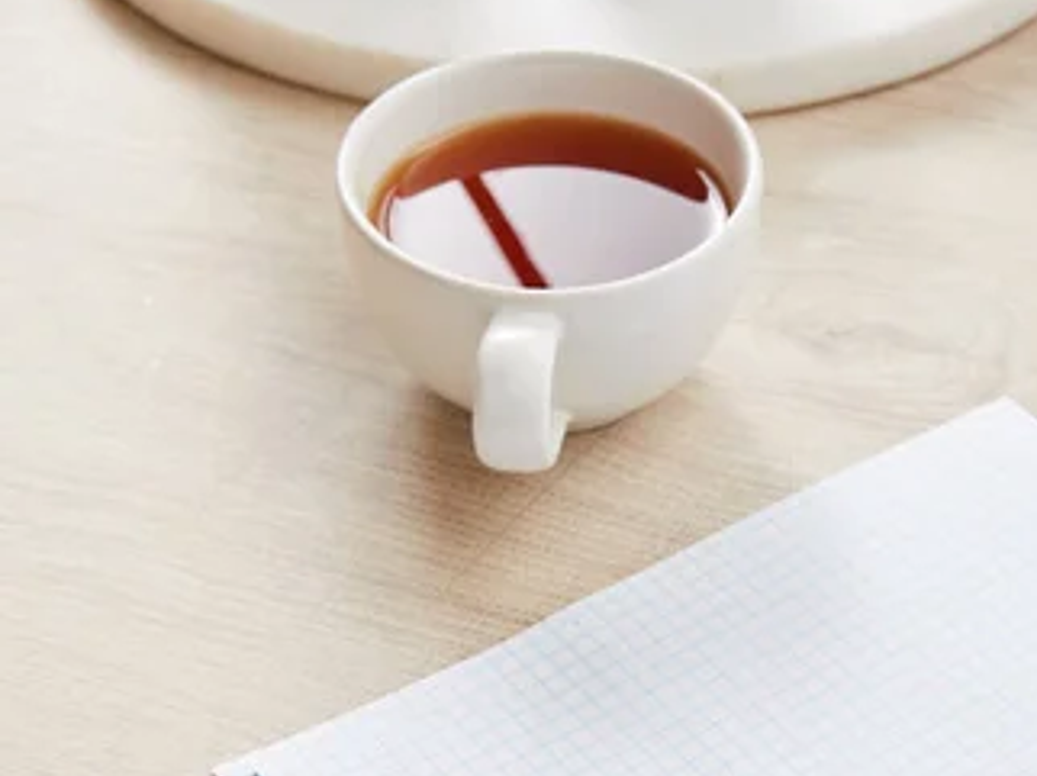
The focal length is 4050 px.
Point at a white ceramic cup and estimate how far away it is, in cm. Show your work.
Position in the image: (552, 326)
Endpoints: (504, 468), (590, 53)
Span in pixels = √((590 - 504)² + (468 - 53)²) = 424 px
Actual span ≈ 9.5 cm
Depth = focal length × actual span / span in pixels = 4050 × 9.5 / 424 = 90.7 cm
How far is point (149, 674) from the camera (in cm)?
88.8
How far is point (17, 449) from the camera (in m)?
0.94
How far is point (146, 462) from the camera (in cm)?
94.2
